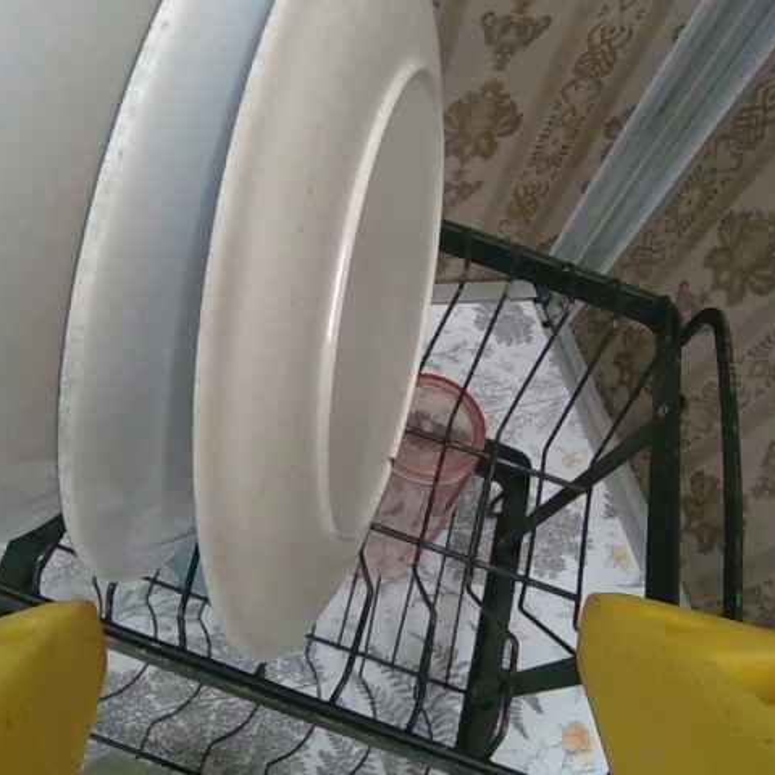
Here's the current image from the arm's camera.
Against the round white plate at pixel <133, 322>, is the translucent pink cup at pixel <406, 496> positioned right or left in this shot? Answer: Right.
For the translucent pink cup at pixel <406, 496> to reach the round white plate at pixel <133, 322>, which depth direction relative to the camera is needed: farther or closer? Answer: Closer.
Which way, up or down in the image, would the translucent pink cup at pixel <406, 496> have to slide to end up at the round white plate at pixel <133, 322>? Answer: Up.
